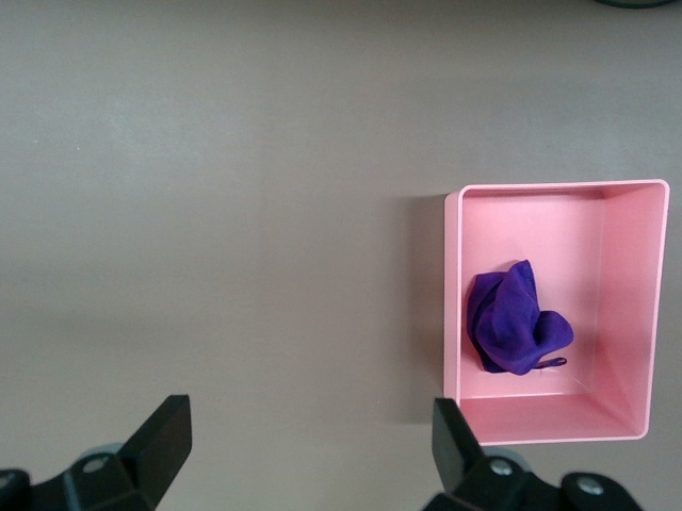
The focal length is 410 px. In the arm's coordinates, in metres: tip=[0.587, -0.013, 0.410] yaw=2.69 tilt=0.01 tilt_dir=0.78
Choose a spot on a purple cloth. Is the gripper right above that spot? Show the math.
Purple cloth: pixel (509, 332)
Where the gripper would land: (333, 263)
Offset right in the picture: about 0.217 m
Offset up in the picture: about -0.079 m
Picture right, in the arm's axes = (cos(yaw), sin(yaw)) = (cos(2.69), sin(2.69)) = (-0.900, 0.436)
Picture up, in the arm's axes = (-sin(yaw), cos(yaw)) = (-0.436, -0.900)
Move = offset right * picture right + offset up * picture up = 0.217 * (-0.900, 0.436) + (-0.079) * (-0.436, -0.900) = (-0.161, 0.166) m
New position = tip + move = (0.587, -0.013) + (-0.161, 0.166) = (0.426, 0.153) m
Length of the move = sqrt((-0.161)^2 + 0.166^2) = 0.231 m
Lined up (within 0.02 m)? 0.231 >= 0.02, so no
